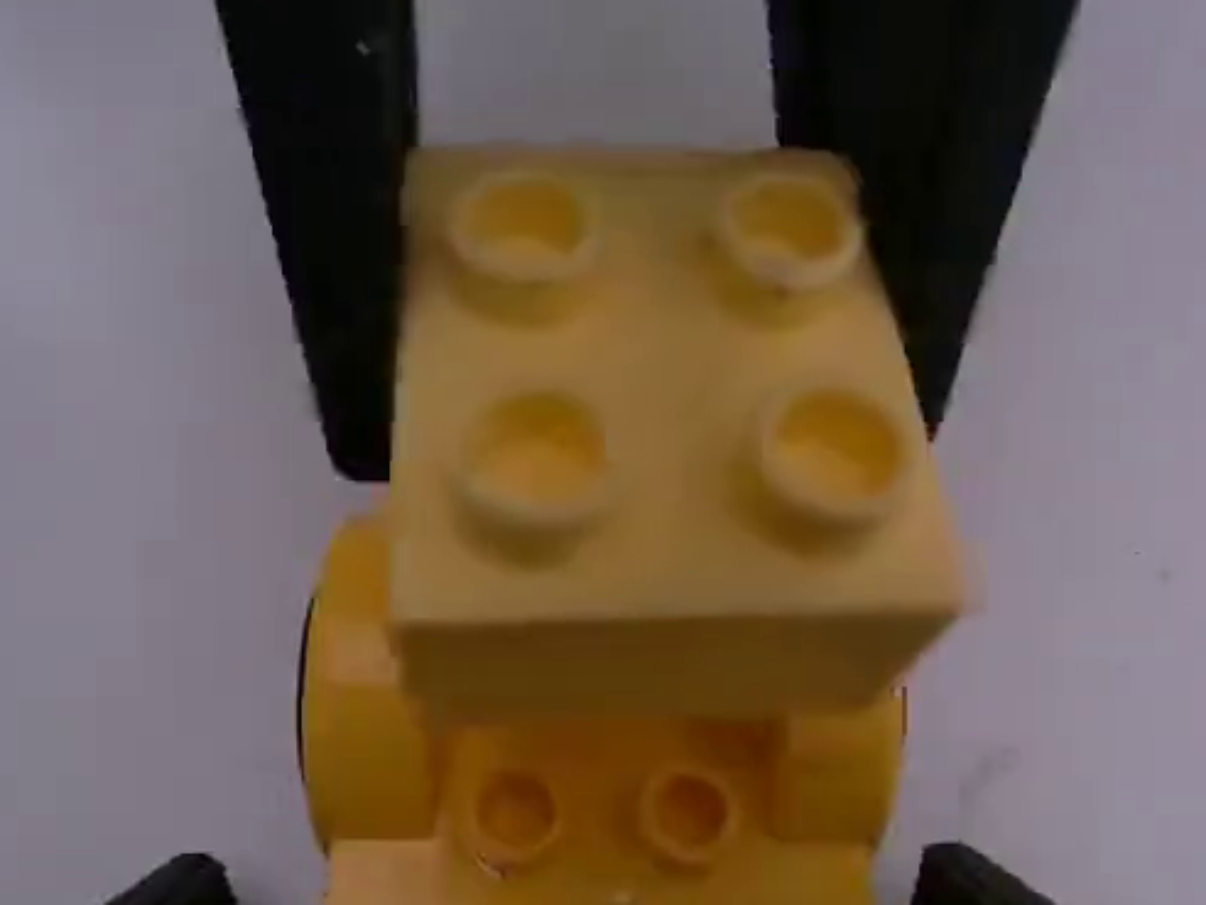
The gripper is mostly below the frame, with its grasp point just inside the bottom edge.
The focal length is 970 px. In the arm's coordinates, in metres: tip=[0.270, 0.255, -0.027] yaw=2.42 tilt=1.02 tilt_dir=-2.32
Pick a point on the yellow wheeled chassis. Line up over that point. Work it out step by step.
Yellow wheeled chassis: at (601, 896)
Where the gripper would land: (576, 903)
Offset right in the image ≈ 0.002 m
Offset up in the image ≈ -0.002 m
Image right, in the arm's axes = (cos(yaw), sin(yaw)) = (cos(2.42), sin(2.42)) = (-0.751, 0.661)
Image up, in the arm's axes = (-sin(yaw), cos(yaw)) = (-0.661, -0.751)
Move = offset right * image right + offset up * image up = 0.002 * (-0.751, 0.661) + (-0.002) * (-0.661, -0.751) = (0.000, 0.003) m
Goal = tip + move = (0.270, 0.255) + (0.000, 0.003) = (0.270, 0.258) m
Length of the move = sqrt(0.000^2 + 0.003^2) = 0.003 m
Already lined up (within 0.02 m)? 0.003 < 0.02, so yes
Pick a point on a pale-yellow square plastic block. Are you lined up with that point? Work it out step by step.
Pale-yellow square plastic block: at (667, 543)
Where the gripper would land: (576, 903)
Offset right in the image ≈ 0.003 m
Offset up in the image ≈ 0.007 m
Image right, in the arm's axes = (cos(yaw), sin(yaw)) = (cos(2.42), sin(2.42)) = (-0.751, 0.661)
Image up, in the arm's axes = (-sin(yaw), cos(yaw)) = (-0.661, -0.751)
Move = offset right * image right + offset up * image up = 0.003 * (-0.751, 0.661) + 0.007 * (-0.661, -0.751) = (-0.007, -0.003) m
Goal = tip + move = (0.270, 0.255) + (-0.007, -0.003) = (0.263, 0.252) m
Length of the move = sqrt((-0.007)^2 + (-0.003)^2) = 0.008 m
Lined up (within 0.02 m)? 0.008 < 0.02, so yes
